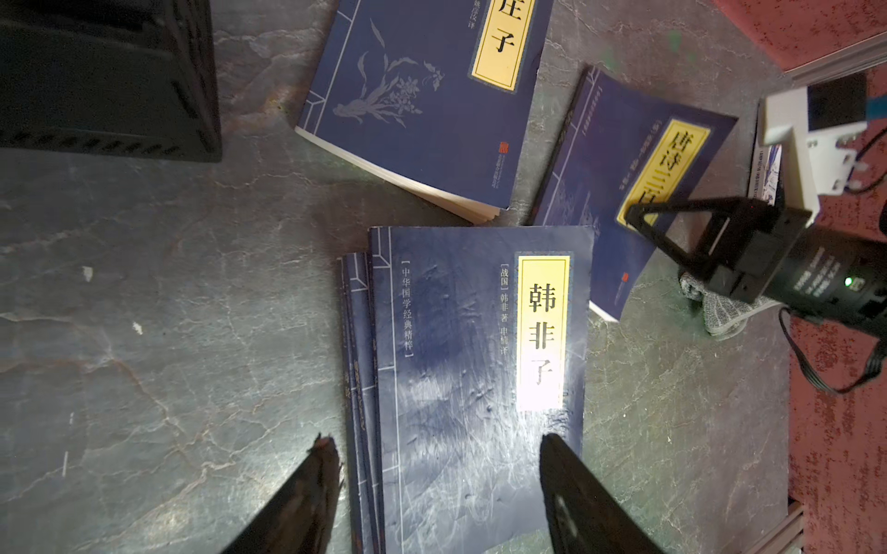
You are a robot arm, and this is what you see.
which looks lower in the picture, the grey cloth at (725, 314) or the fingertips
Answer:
the fingertips
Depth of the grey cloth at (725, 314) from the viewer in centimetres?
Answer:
35.5 centimeters
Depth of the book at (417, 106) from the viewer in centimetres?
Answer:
19.4 centimeters
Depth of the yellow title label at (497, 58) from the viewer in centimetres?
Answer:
21.1 centimeters
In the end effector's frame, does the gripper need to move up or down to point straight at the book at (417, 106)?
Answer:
up
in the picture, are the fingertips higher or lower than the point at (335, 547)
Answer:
higher
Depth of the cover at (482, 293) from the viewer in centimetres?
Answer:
17.9 centimeters
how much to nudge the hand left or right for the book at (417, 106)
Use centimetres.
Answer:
left 1.4 centimeters
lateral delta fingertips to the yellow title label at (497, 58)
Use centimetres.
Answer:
right 3.9 centimeters
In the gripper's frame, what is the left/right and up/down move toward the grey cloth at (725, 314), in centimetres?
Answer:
right 32.6 centimeters and down 11.0 centimeters
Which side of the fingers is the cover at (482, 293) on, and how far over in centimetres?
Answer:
right 2.4 centimeters
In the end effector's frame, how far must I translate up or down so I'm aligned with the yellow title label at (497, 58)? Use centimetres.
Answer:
up 11.5 centimeters
